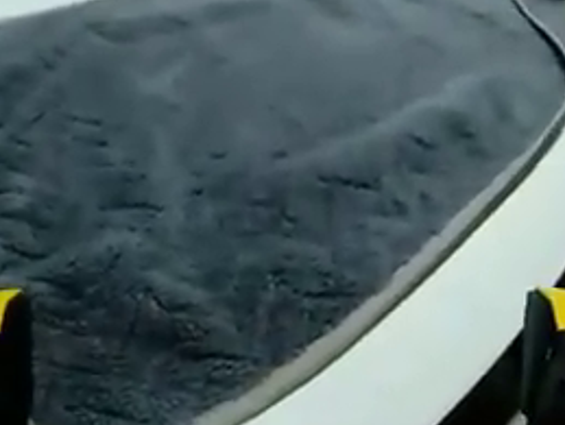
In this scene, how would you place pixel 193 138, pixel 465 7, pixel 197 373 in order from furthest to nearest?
pixel 465 7, pixel 193 138, pixel 197 373

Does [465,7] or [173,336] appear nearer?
[173,336]

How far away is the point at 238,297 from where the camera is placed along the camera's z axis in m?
0.172

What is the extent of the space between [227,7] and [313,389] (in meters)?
0.303

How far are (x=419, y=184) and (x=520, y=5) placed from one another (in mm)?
372

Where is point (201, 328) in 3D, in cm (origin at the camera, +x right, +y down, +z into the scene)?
(-2.8, 4.2, 16.2)

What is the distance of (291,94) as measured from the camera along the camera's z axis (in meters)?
0.268

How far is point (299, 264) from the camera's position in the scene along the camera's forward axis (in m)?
0.186

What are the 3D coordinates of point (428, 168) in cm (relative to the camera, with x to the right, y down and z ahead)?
(7.7, -2.1, 23.5)

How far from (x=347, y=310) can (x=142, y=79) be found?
18.1 centimetres

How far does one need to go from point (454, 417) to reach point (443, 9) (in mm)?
377

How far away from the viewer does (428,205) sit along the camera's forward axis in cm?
21.8

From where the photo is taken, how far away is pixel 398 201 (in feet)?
0.711

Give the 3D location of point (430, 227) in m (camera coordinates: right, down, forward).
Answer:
(0.068, 0.009, 0.208)

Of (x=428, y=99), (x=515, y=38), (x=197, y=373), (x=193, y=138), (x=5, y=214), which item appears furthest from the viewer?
(x=515, y=38)

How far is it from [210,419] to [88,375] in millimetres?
43

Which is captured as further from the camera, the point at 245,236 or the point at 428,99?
the point at 428,99

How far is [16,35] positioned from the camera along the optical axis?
27.8cm

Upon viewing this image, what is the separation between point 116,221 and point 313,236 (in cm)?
8.3

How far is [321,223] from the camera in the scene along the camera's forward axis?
0.663 ft

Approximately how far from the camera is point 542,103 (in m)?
0.300

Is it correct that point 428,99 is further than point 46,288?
Yes

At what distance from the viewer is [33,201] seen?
0.187m
